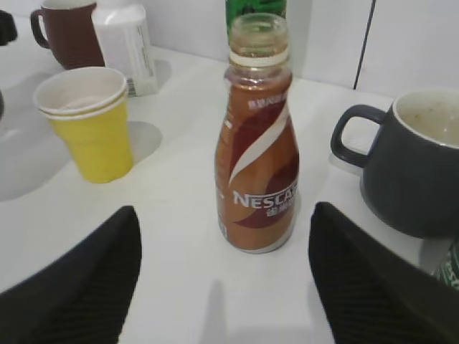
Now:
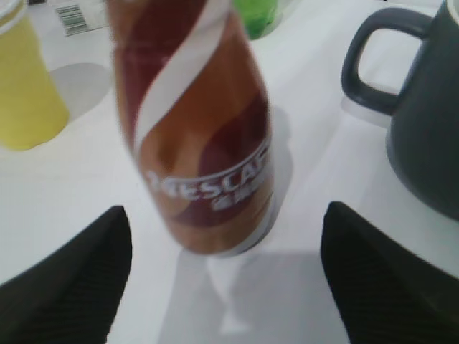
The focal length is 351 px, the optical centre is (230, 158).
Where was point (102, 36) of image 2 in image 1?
[148, 102]
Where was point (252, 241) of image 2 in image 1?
[280, 243]
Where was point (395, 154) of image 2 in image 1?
[365, 191]
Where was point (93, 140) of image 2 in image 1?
[158, 178]
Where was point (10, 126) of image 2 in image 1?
[99, 165]
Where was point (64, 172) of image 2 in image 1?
[140, 198]
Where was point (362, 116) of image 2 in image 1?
[343, 168]
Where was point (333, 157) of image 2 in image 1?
[327, 193]
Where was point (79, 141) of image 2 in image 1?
[147, 178]
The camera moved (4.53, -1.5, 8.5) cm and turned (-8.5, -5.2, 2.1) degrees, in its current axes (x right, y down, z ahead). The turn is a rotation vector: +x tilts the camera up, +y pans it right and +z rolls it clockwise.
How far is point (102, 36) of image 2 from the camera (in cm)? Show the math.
Same point in image 1: (148, 102)
Lens distortion: small
Without the rotation = (148, 102) rotated by (8.5, 5.2, -2.1) degrees = (176, 51)
Disparity in x = 176 − 102 = 74 px
Pixels from centre = 176 − 230 = -54 px
Depth = (focal length × move right − pixels from centre × move ahead) ÷ disparity = (351 × 4.53 − (-54) × 8.5) ÷ 74 = (1590.03 − (-459)) ÷ 74 = 2049.03 ÷ 74 = 27.7 cm
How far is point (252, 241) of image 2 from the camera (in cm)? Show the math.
Same point in image 1: (280, 243)
Lens distortion: small
Without the rotation = (280, 243) rotated by (8.5, 5.2, -2.1) degrees = (314, 188)
Disparity in x = 314 − 252 = 62 px
Pixels from centre = 314 − 230 = 84 px
Depth = (focal length × move right − pixels from centre × move ahead) ÷ disparity = (351 × 4.53 − 84 × 8.5) ÷ 62 = (1590.03 − 714) ÷ 62 = 876.03 ÷ 62 = 14.1 cm
